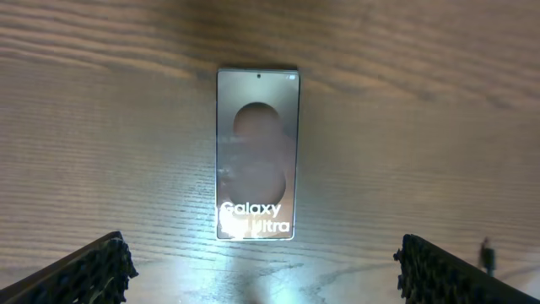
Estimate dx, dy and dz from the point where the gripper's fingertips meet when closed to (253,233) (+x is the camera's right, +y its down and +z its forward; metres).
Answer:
(-0.017, 0.046, 0.175)

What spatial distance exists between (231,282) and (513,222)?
1.084 ft

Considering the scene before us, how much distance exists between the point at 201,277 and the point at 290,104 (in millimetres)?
197

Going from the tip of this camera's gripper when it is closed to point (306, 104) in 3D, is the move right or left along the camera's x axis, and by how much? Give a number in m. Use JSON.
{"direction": "right", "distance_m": 0.034}

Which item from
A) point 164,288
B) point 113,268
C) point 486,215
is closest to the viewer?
point 113,268

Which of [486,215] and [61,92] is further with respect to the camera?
[486,215]

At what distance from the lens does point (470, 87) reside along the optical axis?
0.284 meters

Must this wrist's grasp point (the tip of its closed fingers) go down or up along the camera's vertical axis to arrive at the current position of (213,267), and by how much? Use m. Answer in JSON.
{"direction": "down", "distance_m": 0.084}

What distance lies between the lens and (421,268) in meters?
0.083

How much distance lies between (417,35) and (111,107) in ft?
0.981

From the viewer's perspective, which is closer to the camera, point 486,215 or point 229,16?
point 229,16

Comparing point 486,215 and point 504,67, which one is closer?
point 504,67

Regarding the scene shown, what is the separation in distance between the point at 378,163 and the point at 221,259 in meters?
0.190

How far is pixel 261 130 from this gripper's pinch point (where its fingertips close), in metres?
0.173

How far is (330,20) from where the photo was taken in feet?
0.843

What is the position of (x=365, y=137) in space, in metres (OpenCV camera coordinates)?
(0.095, -0.015, 0.279)

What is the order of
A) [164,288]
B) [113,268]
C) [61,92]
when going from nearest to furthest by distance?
[113,268]
[61,92]
[164,288]

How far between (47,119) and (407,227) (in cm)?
37.1

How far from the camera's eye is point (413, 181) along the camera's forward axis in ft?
0.961

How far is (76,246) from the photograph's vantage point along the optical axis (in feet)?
0.855

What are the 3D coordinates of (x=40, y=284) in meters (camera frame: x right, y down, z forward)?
(-0.053, 0.030, 0.063)

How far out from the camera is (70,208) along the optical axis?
25.4 centimetres

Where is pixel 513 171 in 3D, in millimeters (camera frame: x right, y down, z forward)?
(273, 22, 306)

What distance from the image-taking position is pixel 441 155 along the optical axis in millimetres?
292

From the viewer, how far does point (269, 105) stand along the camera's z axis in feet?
0.830

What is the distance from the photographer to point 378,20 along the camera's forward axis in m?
0.262

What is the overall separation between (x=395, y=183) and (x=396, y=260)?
9.0 centimetres
